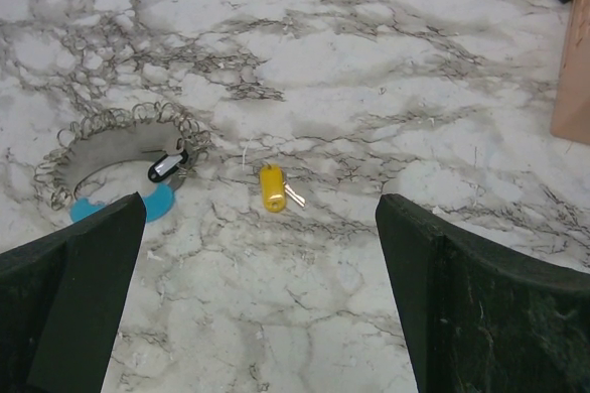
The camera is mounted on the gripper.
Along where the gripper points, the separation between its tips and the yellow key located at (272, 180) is 14.7 centimetres.
